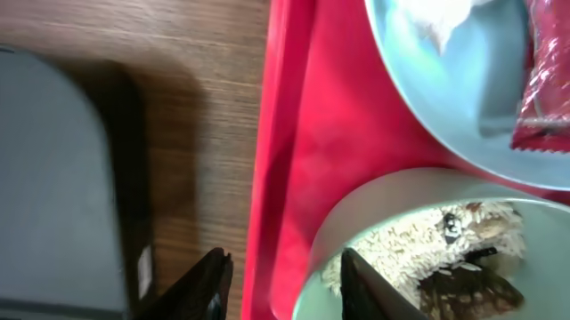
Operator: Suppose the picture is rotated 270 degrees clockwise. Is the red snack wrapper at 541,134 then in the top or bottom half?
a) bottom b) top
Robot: b
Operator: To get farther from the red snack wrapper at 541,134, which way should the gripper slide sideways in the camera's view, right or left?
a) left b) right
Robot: a
